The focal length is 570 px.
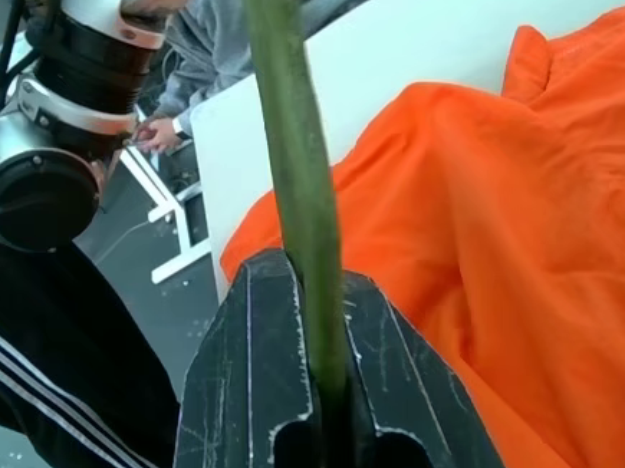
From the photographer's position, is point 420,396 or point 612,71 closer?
point 420,396

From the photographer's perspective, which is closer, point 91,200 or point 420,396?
point 420,396

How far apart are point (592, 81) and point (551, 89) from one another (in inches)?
0.80

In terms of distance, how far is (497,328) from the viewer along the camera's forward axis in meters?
0.233

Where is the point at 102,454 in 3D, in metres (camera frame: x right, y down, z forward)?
(-0.321, 0.338, 0.839)

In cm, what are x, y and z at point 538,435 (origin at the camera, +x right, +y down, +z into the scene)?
(7.5, 6.8, 19.8)

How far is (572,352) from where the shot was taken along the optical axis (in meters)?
0.209

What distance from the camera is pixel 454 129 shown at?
34.3 centimetres

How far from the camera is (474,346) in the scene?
23.7cm

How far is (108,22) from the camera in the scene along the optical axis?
0.875 ft

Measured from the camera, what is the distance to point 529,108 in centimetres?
33.1

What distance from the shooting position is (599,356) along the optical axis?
8.02 inches

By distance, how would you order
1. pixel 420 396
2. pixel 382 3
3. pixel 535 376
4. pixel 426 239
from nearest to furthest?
1. pixel 420 396
2. pixel 535 376
3. pixel 426 239
4. pixel 382 3

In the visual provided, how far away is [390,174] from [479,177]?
71 millimetres

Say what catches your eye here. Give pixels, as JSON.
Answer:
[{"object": "hanger", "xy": [295, 137]}]

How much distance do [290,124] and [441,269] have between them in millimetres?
220

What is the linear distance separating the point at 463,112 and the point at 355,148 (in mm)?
75

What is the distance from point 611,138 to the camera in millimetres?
288
